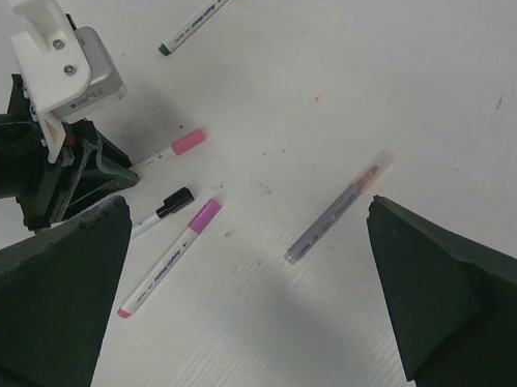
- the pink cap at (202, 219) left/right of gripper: left
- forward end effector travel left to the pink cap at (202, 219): 97 mm
